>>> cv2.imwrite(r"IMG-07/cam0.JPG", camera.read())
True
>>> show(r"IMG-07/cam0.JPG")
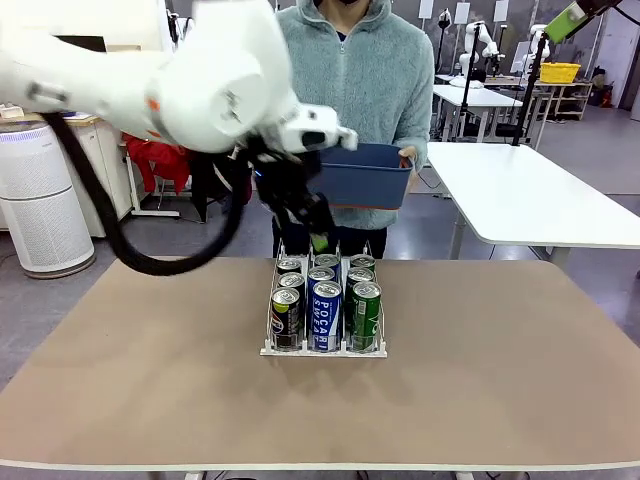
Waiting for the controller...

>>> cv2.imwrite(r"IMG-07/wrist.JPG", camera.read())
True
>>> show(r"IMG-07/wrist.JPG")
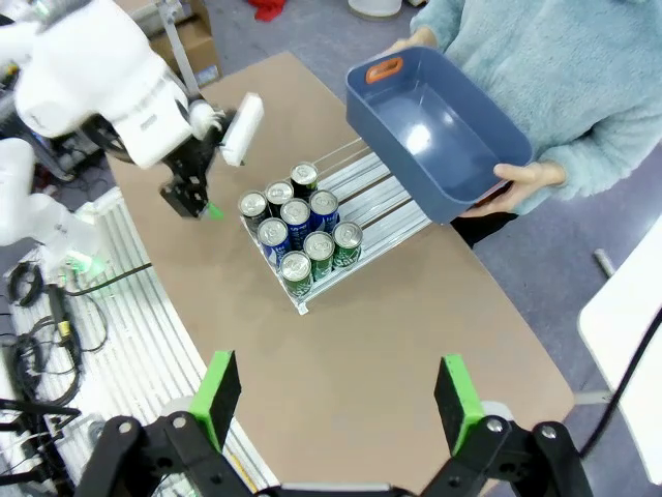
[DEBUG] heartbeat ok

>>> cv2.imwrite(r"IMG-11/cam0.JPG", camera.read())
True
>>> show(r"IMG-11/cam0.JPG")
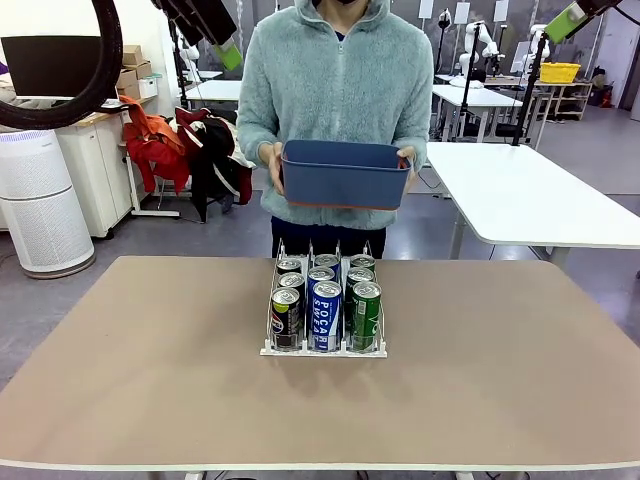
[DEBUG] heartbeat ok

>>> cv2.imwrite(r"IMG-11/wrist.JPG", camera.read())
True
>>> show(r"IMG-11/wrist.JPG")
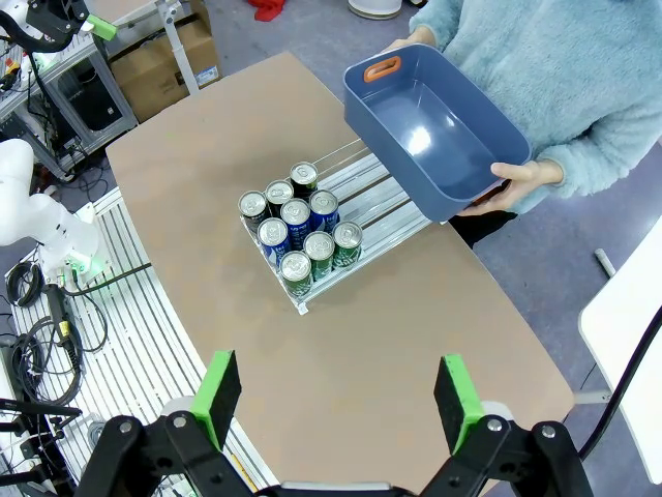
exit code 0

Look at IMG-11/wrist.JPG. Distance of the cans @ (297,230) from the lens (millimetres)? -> 634
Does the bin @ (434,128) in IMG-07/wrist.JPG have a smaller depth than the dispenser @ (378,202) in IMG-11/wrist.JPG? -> yes
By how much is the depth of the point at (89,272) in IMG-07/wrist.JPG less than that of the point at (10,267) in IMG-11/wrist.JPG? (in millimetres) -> 745
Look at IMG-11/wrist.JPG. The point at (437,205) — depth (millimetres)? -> 504
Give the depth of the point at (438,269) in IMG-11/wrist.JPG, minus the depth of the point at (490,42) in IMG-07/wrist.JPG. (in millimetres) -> 242
